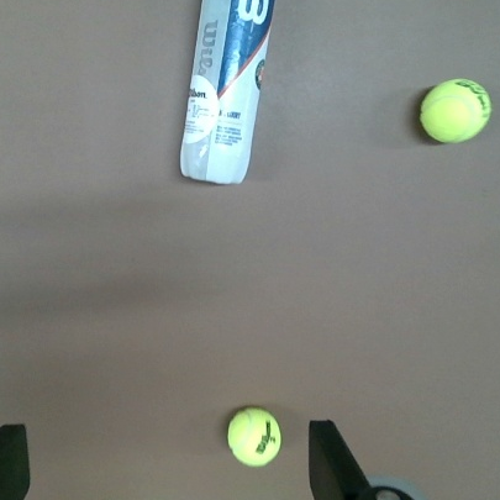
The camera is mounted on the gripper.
remaining end effector advance to the can, in centimeters? Answer in JSON. -> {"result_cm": 33}
State the up/down offset of the can from the gripper's pointing line in the tool frame. Report lengths in centimeters. Answer in JSON. Positive means up. -> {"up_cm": 20}
Looking at the gripper, is the can off to its left or its right? Answer in JSON. -> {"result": "right"}
